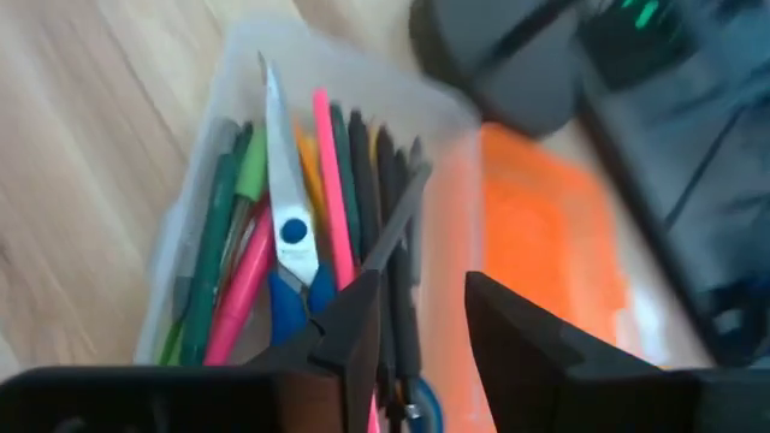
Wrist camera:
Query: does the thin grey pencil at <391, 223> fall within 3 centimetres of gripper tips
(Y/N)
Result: N
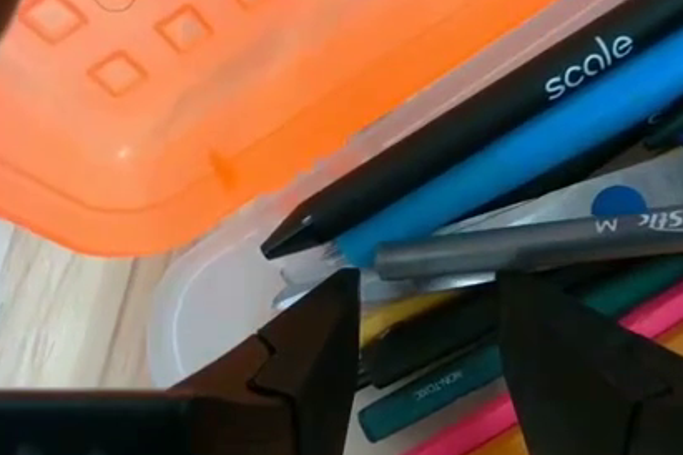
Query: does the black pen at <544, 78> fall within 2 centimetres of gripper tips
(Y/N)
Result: N
